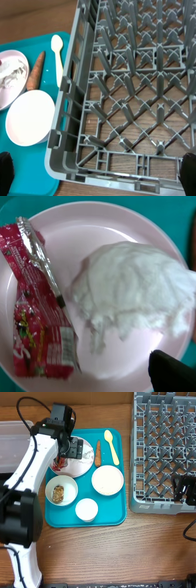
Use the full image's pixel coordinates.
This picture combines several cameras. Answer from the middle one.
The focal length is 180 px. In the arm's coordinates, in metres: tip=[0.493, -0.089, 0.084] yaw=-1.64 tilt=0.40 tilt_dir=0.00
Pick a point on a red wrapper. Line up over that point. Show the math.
Red wrapper: pixel (35, 321)
Where the gripper would land: (74, 331)
Gap right in the picture ≈ -0.036 m
Gap up in the picture ≈ 0.007 m
Picture right, in the arm's axes = (cos(yaw), sin(yaw)) = (cos(-1.64), sin(-1.64)) = (-0.069, -0.998)
Picture up, in the arm's axes = (-sin(yaw), cos(yaw)) = (0.998, -0.069)
Move = gap right · picture right + gap up · picture up = -0.036 · (-0.069, -0.998) + 0.007 · (0.998, -0.069) = (0.009, 0.035) m
Target = tip + move = (0.493, -0.089) + (0.009, 0.035) = (0.502, -0.054) m
Distance to move = √(0.009² + 0.035²) = 0.036 m
Already lined up (within 0.02 m)? 0.036 ≥ 0.02, so no
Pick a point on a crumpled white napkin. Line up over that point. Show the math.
Crumpled white napkin: pixel (133, 294)
Where the gripper would land: (74, 331)
Gap right in the picture ≈ 0.047 m
Gap up in the picture ≈ 0.032 m
Picture right, in the arm's axes = (cos(yaw), sin(yaw)) = (cos(-1.64), sin(-1.64)) = (-0.069, -0.998)
Picture up, in the arm's axes = (-sin(yaw), cos(yaw)) = (0.998, -0.069)
Move = gap right · picture right + gap up · picture up = 0.047 · (-0.069, -0.998) + 0.032 · (0.998, -0.069) = (0.029, -0.049) m
Target = tip + move = (0.493, -0.089) + (0.029, -0.049) = (0.522, -0.138) m
Distance to move = √(0.029² + (-0.049)²) = 0.057 m
Already lined up (within 0.02 m)? 0.057 ≥ 0.02, so no
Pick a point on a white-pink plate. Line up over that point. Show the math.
White-pink plate: pixel (117, 223)
Where the gripper would land: (74, 331)
Gap right in the picture ≈ 0.037 m
Gap up in the picture ≈ 0.094 m
Picture right, in the arm's axes = (cos(yaw), sin(yaw)) = (cos(-1.64), sin(-1.64)) = (-0.069, -0.998)
Picture up, in the arm's axes = (-sin(yaw), cos(yaw)) = (0.998, -0.069)
Move = gap right · picture right + gap up · picture up = 0.037 · (-0.069, -0.998) + 0.094 · (0.998, -0.069) = (0.091, -0.043) m
Target = tip + move = (0.493, -0.089) + (0.091, -0.043) = (0.584, -0.132) m
Distance to move = √(0.091² + (-0.043)²) = 0.101 m
Already lined up (within 0.02 m)? 0.101 ≥ 0.02, so no
